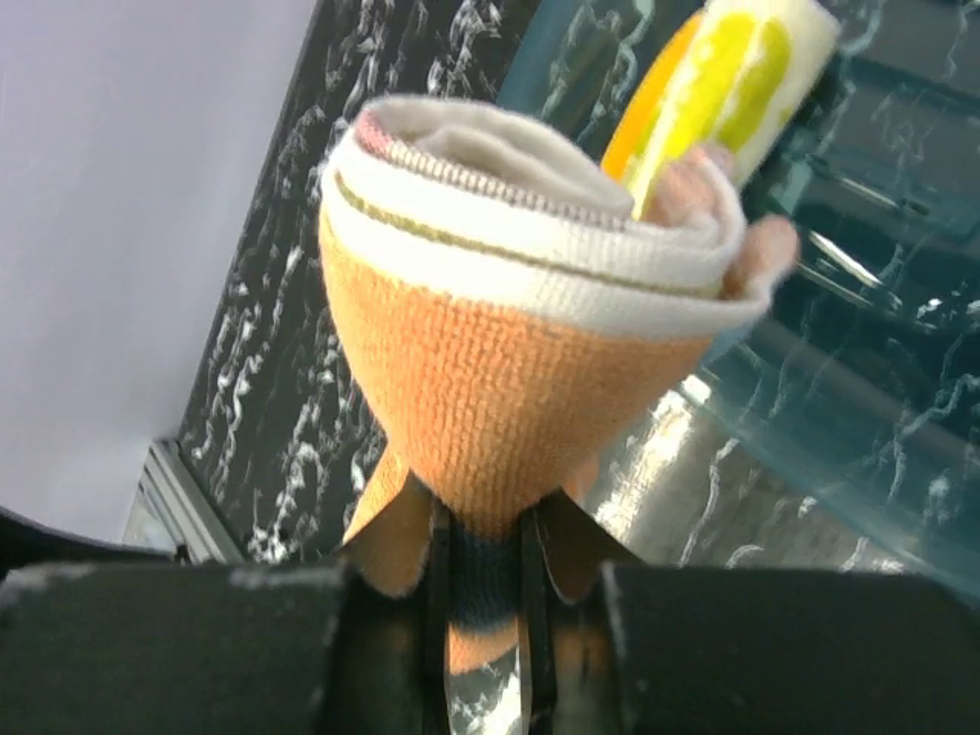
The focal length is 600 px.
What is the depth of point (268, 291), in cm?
63.6
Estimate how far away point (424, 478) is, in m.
0.104
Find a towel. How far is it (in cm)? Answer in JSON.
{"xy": [515, 317], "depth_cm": 8.4}
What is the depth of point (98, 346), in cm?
68.5
